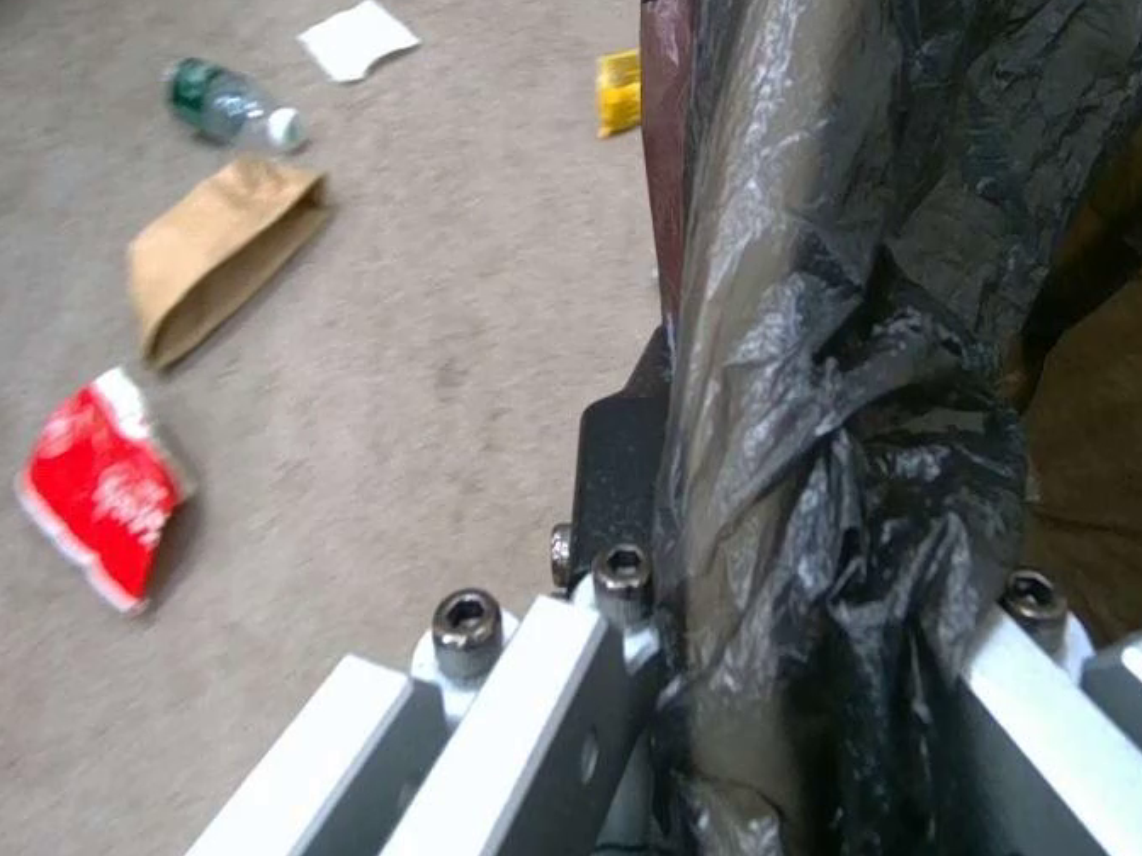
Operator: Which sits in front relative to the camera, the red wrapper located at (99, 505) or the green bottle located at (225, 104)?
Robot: the red wrapper
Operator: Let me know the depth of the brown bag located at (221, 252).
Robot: 71.1 centimeters
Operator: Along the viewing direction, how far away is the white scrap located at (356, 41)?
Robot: 98.0 centimeters
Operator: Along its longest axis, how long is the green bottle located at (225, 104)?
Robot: 16.3 centimeters
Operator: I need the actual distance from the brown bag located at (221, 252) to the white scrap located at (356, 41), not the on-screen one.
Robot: 33.6 centimeters
